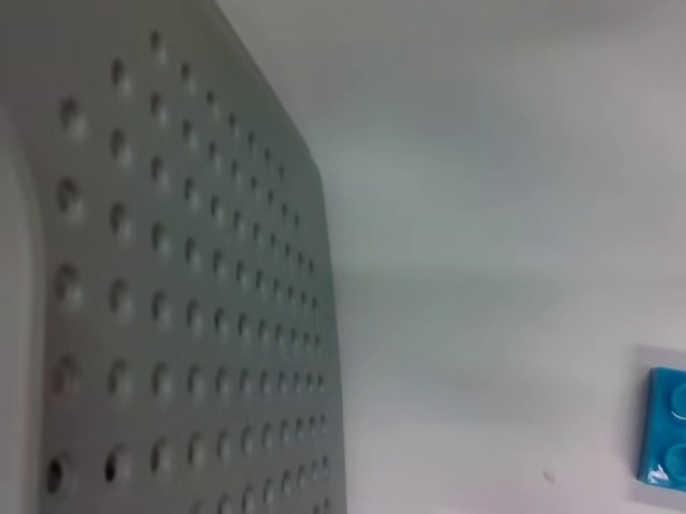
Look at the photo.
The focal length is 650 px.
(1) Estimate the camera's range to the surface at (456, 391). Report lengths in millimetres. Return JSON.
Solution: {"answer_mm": 199}
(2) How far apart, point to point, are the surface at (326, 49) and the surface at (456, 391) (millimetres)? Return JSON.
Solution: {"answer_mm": 126}
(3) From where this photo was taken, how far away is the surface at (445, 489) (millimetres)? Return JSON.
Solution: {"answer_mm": 194}
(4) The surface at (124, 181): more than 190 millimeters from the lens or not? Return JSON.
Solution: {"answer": false}
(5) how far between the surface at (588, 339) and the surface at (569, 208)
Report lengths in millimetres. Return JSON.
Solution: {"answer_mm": 40}
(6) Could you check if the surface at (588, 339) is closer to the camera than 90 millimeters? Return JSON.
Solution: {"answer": false}
